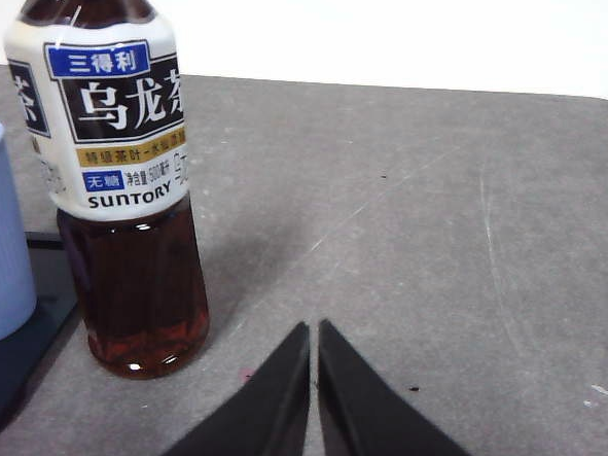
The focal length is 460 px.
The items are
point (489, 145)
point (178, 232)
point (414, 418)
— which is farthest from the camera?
point (489, 145)

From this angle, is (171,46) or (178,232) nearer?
(171,46)

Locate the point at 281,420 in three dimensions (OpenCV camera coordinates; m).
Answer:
(-0.004, 0.032, 0.078)

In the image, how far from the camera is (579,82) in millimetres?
669

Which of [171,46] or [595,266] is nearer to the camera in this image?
[171,46]

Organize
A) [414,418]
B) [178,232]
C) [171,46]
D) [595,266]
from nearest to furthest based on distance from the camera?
1. [414,418]
2. [171,46]
3. [178,232]
4. [595,266]

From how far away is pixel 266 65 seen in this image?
0.680 metres

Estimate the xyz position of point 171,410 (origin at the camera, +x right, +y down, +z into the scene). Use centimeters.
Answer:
(-6.6, 9.1, 23.4)

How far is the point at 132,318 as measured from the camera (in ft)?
0.736

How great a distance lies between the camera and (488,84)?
2.226 feet

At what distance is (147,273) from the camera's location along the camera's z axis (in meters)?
0.212

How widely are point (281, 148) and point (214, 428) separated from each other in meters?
0.436

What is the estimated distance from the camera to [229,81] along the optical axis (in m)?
0.683

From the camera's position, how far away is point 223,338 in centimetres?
27.4

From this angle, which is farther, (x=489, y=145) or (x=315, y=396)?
(x=489, y=145)

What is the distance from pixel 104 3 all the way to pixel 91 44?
0.016 meters

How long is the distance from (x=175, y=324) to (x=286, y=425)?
16.6cm

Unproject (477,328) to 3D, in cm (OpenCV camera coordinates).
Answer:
(10.8, 6.2, 28.7)

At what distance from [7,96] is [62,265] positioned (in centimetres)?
39.8

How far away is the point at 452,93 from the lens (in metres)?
0.678

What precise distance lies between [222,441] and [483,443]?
0.643 feet

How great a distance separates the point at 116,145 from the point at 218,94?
19.03 inches

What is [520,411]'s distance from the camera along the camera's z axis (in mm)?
240
